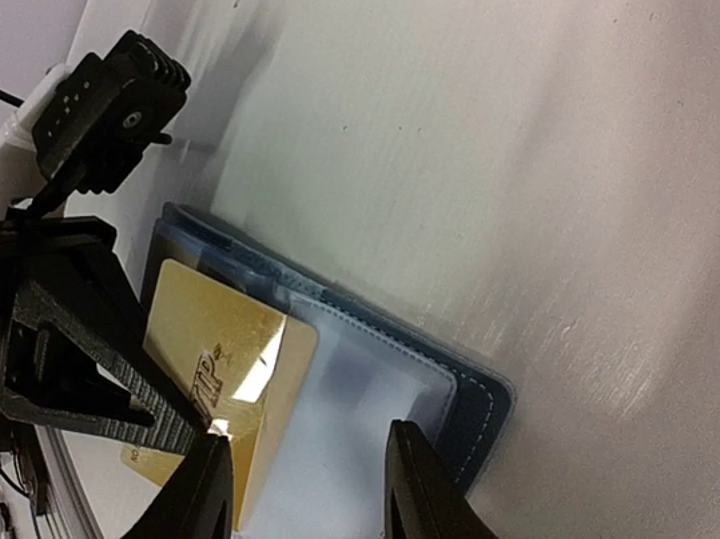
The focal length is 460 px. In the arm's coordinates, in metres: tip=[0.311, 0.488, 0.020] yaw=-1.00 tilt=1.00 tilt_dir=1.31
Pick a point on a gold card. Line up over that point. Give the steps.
Gold card: pixel (237, 352)
Spot straight below the gripper: (353, 436)
Offset right in the picture ≈ -0.036 m
Offset up in the picture ≈ 0.020 m
Picture right, in the arm's axes = (cos(yaw), sin(yaw)) = (cos(-1.00), sin(-1.00)) = (0.540, -0.841)
Picture up, in the arm's axes = (-sin(yaw), cos(yaw)) = (0.841, 0.540)
Move = offset right × picture right + offset up × picture up = -0.036 × (0.540, -0.841) + 0.020 × (0.841, 0.540) = (-0.003, 0.041) m
New position = tip + move = (0.311, 0.488) + (-0.003, 0.041) = (0.308, 0.529) m
Length of the move = √((-0.003)² + 0.041²) = 0.041 m
Lined up to begin with (within 0.02 m)? 0.041 ≥ 0.02, so no
